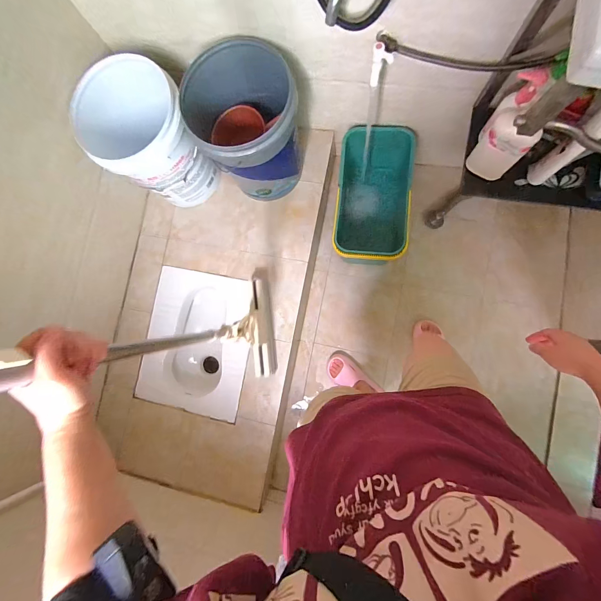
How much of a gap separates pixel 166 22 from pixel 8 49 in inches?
16.05

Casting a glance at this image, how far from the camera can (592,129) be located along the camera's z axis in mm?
583

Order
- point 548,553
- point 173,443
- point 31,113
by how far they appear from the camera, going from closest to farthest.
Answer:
1. point 548,553
2. point 31,113
3. point 173,443

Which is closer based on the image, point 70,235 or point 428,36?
point 428,36

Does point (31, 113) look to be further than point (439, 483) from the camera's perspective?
Yes

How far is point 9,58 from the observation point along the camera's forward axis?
69.7 cm

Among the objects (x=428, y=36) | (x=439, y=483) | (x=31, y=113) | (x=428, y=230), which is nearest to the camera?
(x=439, y=483)

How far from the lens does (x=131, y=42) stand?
0.881m

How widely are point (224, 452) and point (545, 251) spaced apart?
54.19 inches

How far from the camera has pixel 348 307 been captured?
3.873 feet

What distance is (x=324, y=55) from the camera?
0.776 meters

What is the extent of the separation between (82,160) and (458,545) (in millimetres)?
1211

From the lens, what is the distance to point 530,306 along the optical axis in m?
1.090

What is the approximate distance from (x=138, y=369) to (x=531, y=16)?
1433 millimetres

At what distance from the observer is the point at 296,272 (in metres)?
1.057

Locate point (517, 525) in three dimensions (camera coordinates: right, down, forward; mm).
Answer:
(120, 125, 162)

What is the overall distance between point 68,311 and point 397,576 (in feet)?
3.718

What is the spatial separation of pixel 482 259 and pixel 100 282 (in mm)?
1421

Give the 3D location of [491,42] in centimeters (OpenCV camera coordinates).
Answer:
(42.7, -57.9, 65.6)

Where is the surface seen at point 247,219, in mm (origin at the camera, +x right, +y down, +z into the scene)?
(-203, -310, 1122)

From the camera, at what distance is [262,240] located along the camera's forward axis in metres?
1.099

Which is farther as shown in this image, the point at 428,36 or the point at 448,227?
the point at 448,227

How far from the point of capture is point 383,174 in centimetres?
110.9
